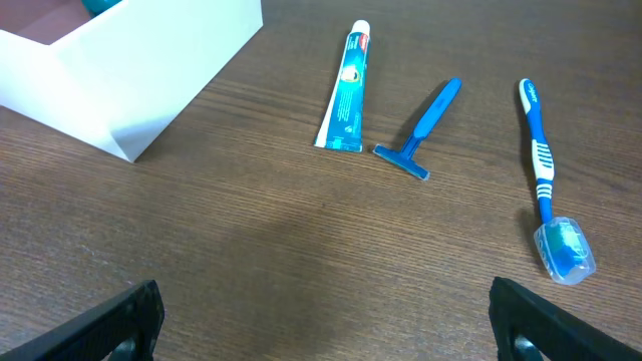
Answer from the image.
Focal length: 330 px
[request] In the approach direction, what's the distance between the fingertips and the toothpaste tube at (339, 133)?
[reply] around 16.2 cm
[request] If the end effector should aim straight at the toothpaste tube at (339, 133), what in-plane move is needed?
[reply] right by 1.5 cm, then up by 0.1 cm
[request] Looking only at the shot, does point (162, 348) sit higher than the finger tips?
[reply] no
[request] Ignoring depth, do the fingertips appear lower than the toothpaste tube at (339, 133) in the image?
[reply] yes
